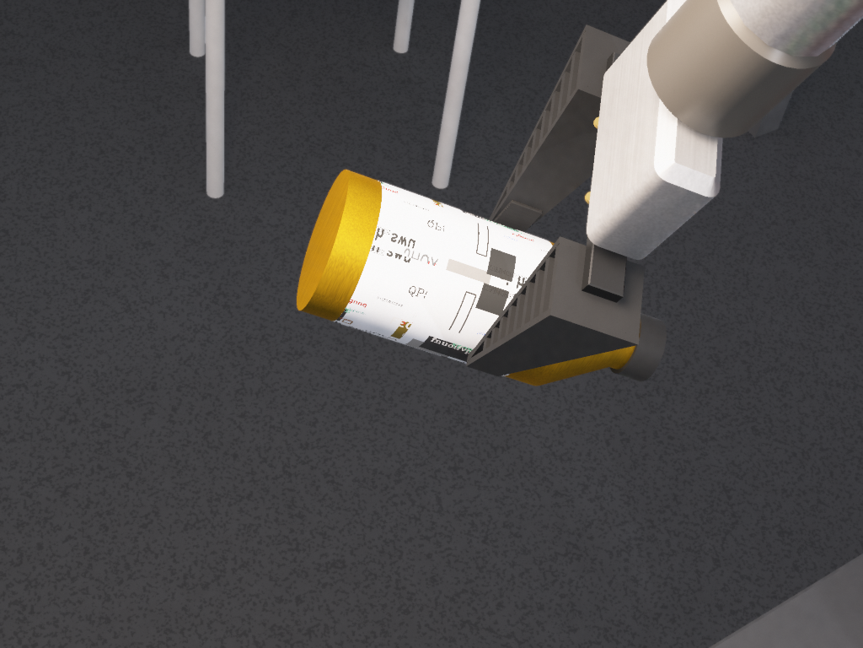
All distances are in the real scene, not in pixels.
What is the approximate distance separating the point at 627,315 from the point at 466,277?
98 millimetres

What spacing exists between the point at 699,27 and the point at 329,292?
0.658 ft

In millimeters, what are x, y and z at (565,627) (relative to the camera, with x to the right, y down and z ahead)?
(173, 389, 1660)

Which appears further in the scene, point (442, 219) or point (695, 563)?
point (695, 563)

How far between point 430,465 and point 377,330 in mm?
1271

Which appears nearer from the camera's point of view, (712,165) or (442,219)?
(712,165)

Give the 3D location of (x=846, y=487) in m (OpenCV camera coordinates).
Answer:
(0.600, 0.236, 1.870)

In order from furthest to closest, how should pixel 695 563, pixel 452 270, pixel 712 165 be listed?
pixel 695 563
pixel 452 270
pixel 712 165

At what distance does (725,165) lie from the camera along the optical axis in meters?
2.334

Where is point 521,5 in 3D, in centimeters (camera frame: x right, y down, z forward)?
(18.0, -64.0, 259.9)

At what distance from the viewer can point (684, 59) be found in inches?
15.83

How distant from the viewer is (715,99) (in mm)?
403

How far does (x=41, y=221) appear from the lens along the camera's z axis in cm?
203.2

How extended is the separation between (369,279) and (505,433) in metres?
1.348

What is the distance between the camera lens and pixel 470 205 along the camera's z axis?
7.149 feet

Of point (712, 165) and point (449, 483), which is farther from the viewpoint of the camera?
point (449, 483)

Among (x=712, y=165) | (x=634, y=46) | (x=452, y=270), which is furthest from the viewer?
(x=452, y=270)

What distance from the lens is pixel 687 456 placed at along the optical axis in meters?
1.873

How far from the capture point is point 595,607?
1.685 meters

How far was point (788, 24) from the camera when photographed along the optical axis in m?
0.372

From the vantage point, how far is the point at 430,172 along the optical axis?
2223 millimetres

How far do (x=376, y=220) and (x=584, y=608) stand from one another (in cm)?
124.3

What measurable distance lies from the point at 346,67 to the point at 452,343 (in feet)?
6.265
